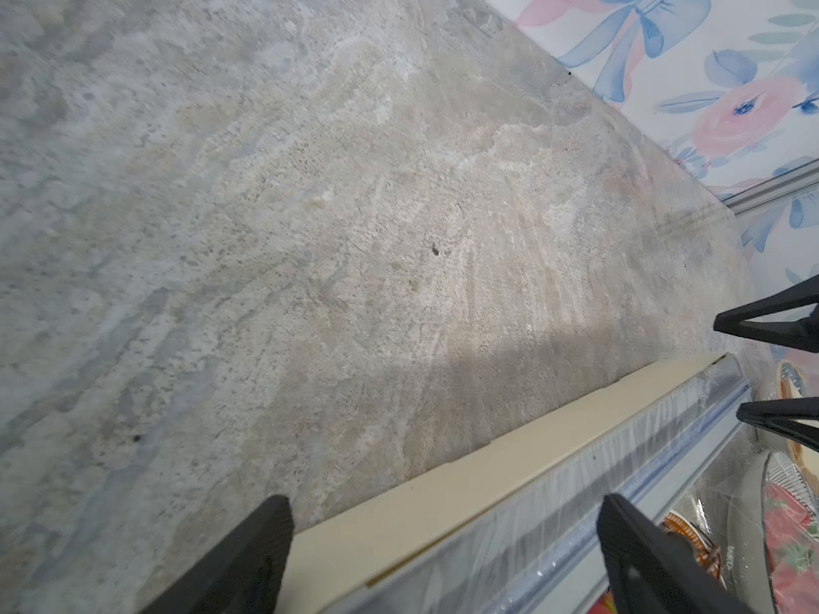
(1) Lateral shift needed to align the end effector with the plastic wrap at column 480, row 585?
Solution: 1 centimeter to the right
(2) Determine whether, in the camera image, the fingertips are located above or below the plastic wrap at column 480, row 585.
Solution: above
